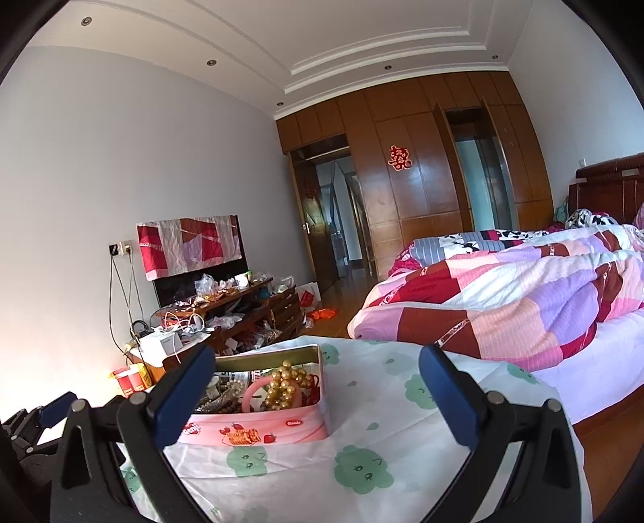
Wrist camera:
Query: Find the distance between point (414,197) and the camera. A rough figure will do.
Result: 272 centimeters
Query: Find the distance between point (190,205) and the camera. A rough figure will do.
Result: 176 centimeters
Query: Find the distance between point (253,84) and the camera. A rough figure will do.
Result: 224 centimeters
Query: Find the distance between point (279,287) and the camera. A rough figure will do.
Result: 198 centimeters
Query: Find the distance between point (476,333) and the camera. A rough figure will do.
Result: 42 centimeters
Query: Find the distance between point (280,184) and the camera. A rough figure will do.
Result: 303 centimeters
